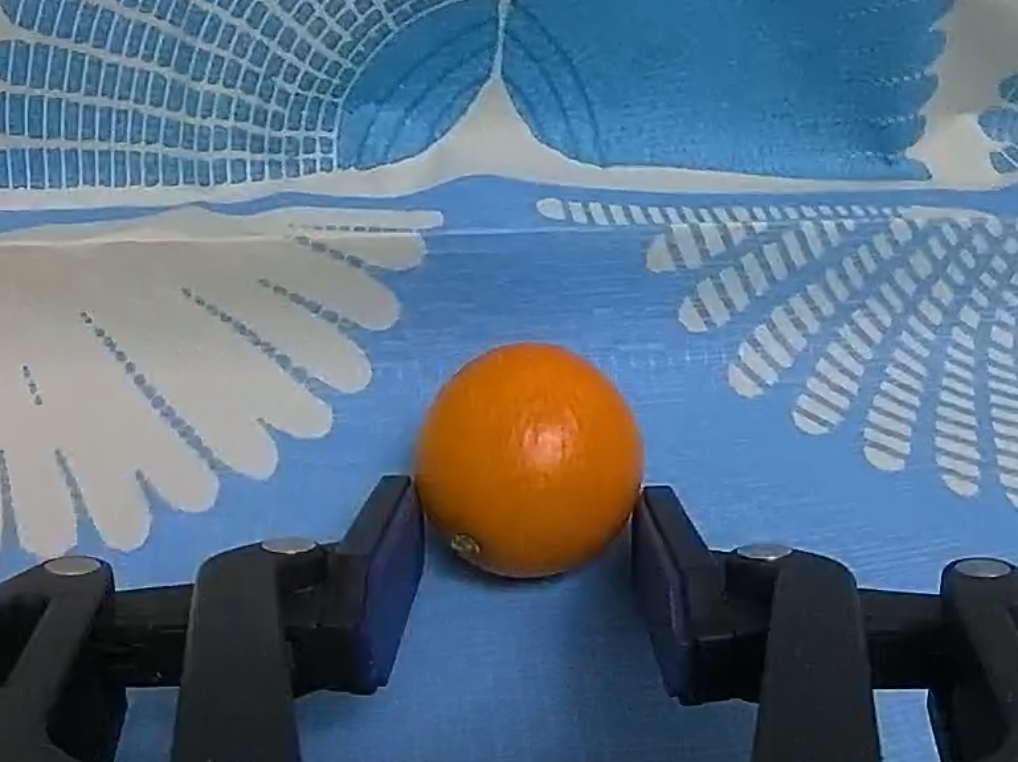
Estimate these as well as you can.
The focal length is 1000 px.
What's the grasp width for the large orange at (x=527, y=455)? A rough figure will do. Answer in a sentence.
Edge to edge, the large orange at (x=527, y=455) spans 0.04 m.
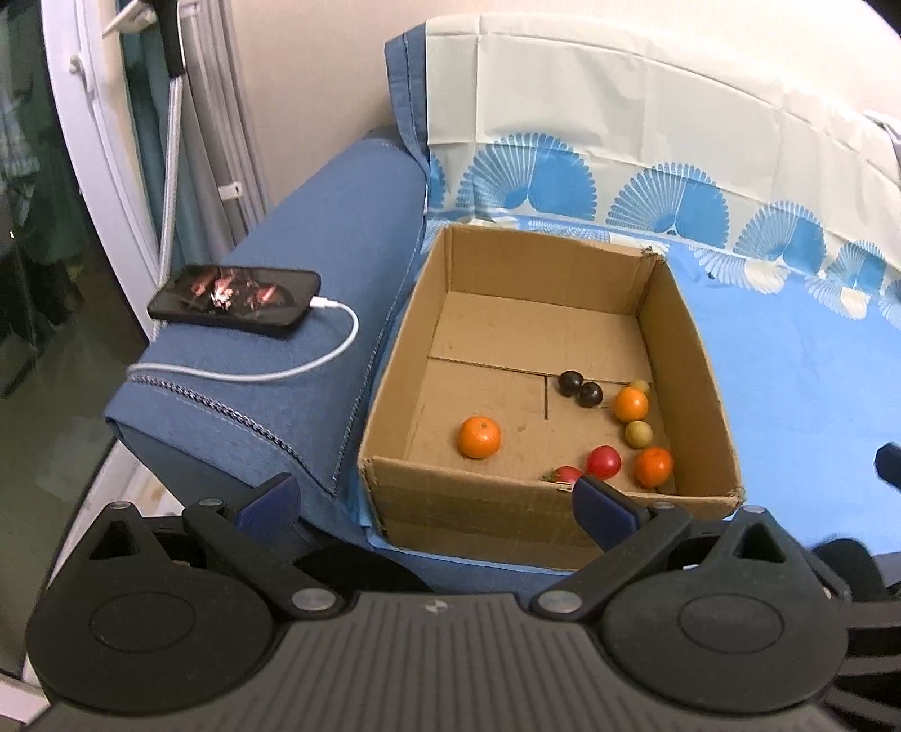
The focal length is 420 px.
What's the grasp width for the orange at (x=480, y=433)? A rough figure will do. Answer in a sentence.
Edge to edge, the orange at (x=480, y=433) spans 0.04 m.
